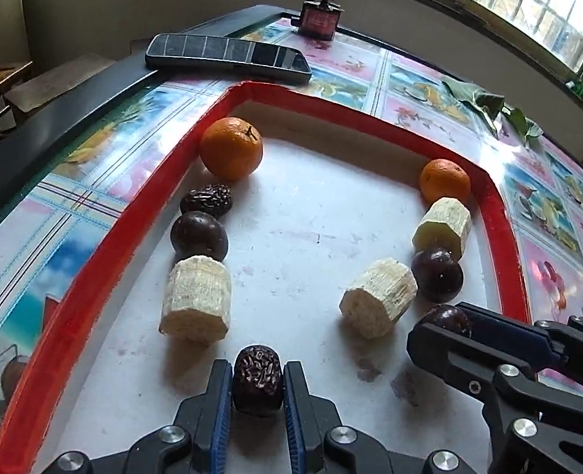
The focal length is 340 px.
Say which is nearer to the lens: the spot at (228, 41) or the spot at (254, 211). Reply in plain English. -> The spot at (254, 211) is nearer the lens.
Check whether the distance from the camera to the spot at (85, 387) is below 6 centimetres. Answer yes or no. -> no
Under 20 centimetres from the camera, the spot at (58, 311)? Answer yes or no. -> yes
ok so the spot at (459, 144) and the spot at (403, 18), which one is further away from the camera in this shot
Reply in plain English. -> The spot at (403, 18) is deeper.
